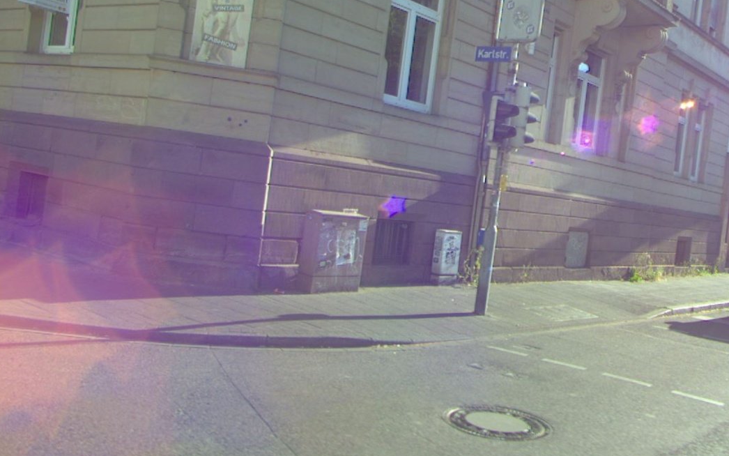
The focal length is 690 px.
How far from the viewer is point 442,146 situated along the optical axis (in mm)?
10751

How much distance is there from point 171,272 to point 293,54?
2889 millimetres

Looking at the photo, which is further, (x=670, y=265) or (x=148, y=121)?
(x=670, y=265)

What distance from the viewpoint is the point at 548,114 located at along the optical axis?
42.0 ft

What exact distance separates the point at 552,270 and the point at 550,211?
1.10 meters

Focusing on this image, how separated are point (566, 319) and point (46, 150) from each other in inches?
291

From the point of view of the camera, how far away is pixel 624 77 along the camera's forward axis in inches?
544

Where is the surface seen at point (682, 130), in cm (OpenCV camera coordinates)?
(992, -292, 2022)

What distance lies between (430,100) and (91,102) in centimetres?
473

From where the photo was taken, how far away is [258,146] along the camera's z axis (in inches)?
330

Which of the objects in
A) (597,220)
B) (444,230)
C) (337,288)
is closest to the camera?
(337,288)

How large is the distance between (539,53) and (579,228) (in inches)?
142

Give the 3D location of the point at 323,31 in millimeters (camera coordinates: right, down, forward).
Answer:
(-503, -2444, 8942)

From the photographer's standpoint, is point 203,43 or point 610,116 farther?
point 610,116

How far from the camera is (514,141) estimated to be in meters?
9.01

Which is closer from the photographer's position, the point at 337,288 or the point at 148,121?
the point at 148,121

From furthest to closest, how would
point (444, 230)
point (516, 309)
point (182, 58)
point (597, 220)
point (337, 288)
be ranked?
point (597, 220)
point (444, 230)
point (516, 309)
point (337, 288)
point (182, 58)

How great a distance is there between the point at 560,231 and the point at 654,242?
472 centimetres

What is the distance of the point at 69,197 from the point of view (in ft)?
30.8

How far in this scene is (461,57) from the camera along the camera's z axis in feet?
35.4

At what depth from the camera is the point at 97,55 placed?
30.4 ft

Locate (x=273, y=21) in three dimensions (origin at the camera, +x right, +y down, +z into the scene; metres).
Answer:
(-1.07, -2.38, 8.41)

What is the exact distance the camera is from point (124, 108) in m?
8.89
